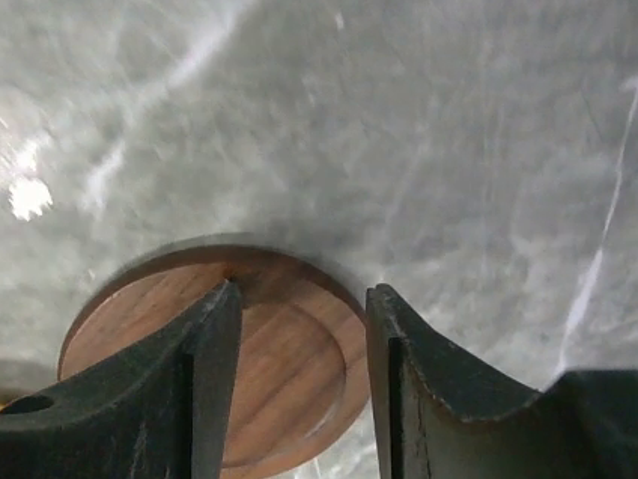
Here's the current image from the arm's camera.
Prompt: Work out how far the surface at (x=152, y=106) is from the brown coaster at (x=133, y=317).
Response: About 5.9 cm

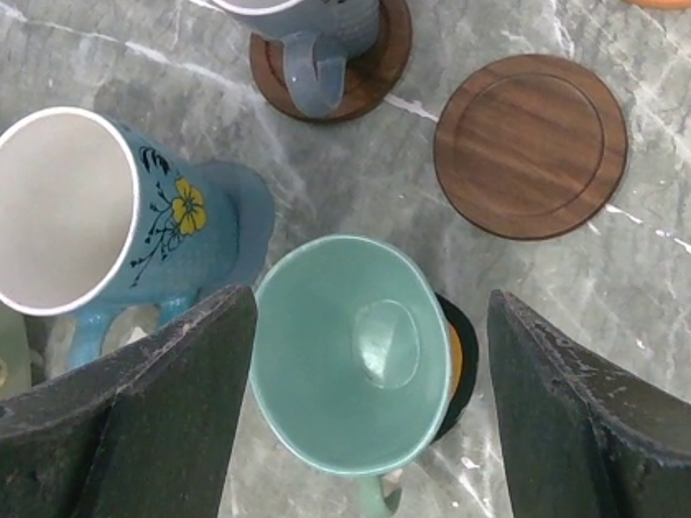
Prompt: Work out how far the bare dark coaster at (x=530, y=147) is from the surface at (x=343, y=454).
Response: About 16.1 cm

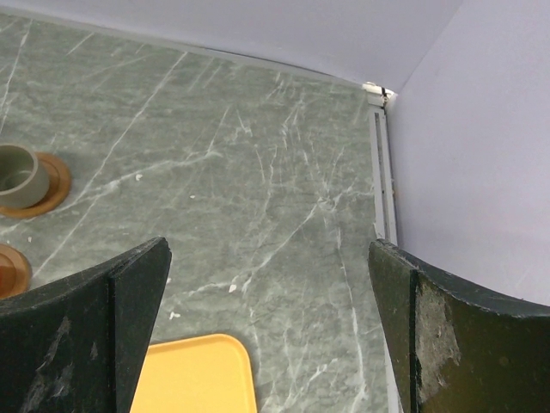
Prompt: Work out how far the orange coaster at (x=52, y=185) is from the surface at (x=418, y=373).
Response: About 45.8 cm

